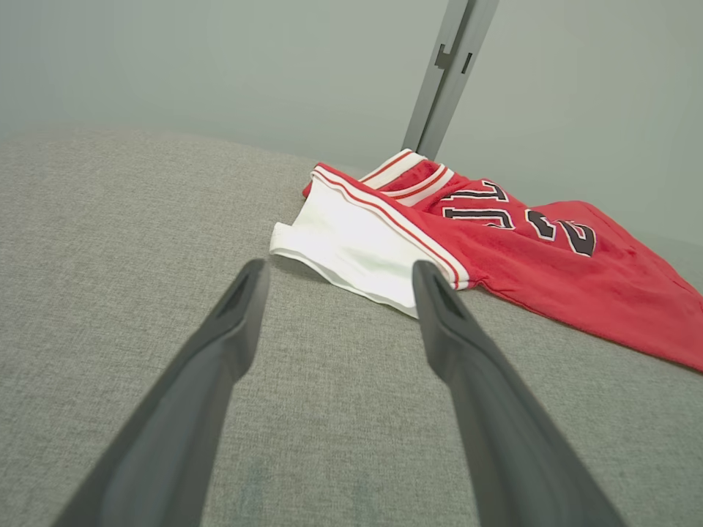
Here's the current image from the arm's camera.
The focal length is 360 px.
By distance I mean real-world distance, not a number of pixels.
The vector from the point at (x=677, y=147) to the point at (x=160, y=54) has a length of 104.9 centimeters.
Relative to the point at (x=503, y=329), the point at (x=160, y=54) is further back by 33.8 centimeters.
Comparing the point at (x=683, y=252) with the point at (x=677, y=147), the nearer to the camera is the point at (x=683, y=252).
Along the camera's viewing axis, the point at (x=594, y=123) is 71.4 centimeters out.
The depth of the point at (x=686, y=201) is 84.0 centimeters.
